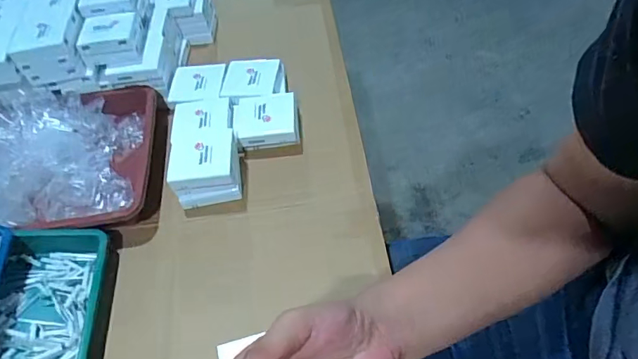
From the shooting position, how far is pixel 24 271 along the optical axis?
1.900 ft

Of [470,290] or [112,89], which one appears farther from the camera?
[112,89]

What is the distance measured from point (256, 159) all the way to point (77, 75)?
30.8 centimetres

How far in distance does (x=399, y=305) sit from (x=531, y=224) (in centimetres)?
15.4

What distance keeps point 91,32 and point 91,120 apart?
0.433 ft

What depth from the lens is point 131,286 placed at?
0.558m

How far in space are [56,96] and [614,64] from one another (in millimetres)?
738

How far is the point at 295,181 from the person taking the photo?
0.670 meters

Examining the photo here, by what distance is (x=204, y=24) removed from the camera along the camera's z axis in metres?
0.881

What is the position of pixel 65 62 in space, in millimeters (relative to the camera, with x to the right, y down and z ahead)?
(-380, -174, 704)

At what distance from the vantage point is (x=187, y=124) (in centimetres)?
70.2

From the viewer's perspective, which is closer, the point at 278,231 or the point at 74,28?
the point at 278,231

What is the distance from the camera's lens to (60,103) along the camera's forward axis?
2.376 feet

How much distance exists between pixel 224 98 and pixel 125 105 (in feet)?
0.544

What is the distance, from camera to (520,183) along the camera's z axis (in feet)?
1.481

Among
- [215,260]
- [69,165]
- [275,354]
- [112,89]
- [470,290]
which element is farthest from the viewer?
[112,89]

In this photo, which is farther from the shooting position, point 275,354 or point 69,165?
point 69,165

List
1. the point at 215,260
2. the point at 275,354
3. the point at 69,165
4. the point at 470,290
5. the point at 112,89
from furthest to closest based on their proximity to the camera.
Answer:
the point at 112,89
the point at 69,165
the point at 215,260
the point at 470,290
the point at 275,354

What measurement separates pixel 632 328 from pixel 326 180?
1.299 ft

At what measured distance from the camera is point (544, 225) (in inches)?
16.67

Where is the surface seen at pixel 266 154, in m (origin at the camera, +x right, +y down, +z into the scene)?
(-0.079, -0.037, 0.714)

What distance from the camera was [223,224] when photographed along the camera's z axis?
0.639m

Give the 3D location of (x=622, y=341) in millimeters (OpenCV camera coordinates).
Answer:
(226, 122, 362)
